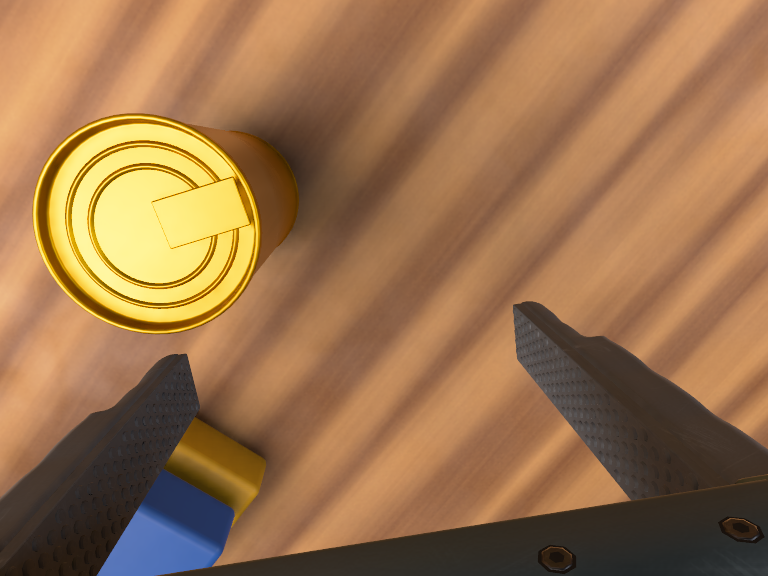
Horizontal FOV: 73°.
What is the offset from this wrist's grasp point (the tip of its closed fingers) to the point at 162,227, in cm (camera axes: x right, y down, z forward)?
(-5.1, -4.4, -6.1)

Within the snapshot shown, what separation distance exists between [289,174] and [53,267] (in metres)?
0.115

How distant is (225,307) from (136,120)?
55mm

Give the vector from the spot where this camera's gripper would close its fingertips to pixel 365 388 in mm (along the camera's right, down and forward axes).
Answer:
(1, 27, 72)

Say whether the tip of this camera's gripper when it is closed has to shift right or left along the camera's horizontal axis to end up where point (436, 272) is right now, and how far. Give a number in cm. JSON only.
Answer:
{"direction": "right", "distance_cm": 3.8}

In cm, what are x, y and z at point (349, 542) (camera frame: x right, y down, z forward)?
(-2.0, 14.9, 30.3)

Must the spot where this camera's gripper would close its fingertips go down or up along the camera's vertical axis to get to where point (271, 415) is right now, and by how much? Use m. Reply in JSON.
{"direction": "down", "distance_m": 0.042}

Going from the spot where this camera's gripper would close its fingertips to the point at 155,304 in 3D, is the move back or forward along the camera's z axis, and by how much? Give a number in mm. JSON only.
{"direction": "back", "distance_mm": 54}

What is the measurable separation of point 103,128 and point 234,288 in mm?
55

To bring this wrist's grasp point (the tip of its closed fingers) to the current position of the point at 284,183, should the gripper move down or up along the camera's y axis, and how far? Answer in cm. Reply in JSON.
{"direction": "up", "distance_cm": 7.0}

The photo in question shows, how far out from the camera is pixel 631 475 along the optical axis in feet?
0.398

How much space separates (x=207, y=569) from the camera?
2.86 inches

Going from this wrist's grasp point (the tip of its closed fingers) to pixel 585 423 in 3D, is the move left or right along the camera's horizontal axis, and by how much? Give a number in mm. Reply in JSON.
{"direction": "right", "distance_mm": 67}

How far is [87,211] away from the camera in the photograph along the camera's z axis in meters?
0.145

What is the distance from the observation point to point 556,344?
160mm

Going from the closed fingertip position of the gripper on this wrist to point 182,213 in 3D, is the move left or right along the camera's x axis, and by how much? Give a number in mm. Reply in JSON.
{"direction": "left", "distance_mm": 45}

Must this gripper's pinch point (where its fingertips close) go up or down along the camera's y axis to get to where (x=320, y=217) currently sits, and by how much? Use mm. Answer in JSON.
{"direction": "up", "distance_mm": 62}

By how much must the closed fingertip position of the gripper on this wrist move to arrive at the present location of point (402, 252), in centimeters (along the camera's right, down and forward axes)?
(2.1, -4.5, 5.5)

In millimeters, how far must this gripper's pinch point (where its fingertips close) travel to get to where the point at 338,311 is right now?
64

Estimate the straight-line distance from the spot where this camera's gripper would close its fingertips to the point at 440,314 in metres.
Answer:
0.077
